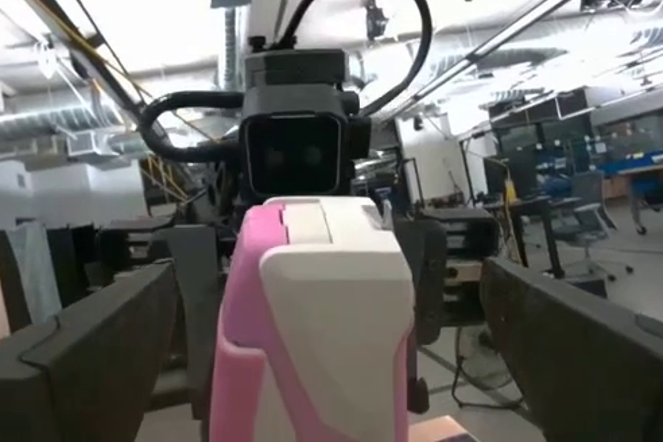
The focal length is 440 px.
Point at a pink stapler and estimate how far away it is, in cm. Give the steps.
Position in the image: (314, 326)
Edges: (220, 316), (411, 325)
Apparent size = sqrt((411 - 220)**2 + (325 - 316)**2) = 191 px
True size ~ 4.6 cm
Depth = focal length * true size / apparent size = 440 * 4.6 / 191 = 10.6 cm
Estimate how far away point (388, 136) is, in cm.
539.4
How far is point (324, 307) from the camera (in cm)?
9.8
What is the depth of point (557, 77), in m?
5.22
